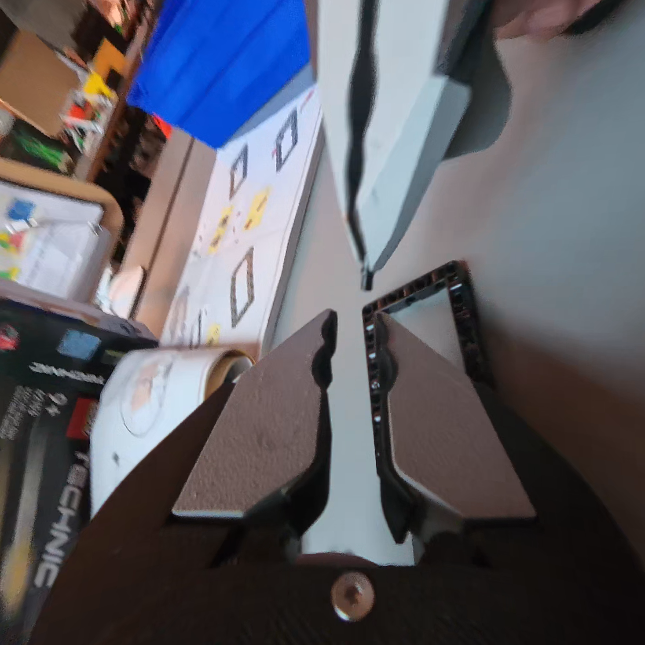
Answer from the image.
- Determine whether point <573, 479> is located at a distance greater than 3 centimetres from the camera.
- Yes
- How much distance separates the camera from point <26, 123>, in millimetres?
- The camera is 1712 millimetres from point <26, 123>.
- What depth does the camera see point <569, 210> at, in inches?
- I'd estimate 5.3 inches.
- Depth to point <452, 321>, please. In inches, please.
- About 6.1 inches from the camera.
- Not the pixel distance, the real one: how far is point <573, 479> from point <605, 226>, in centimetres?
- Looks like 10.4 centimetres.
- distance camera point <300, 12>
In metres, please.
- It's about 0.339 metres away.
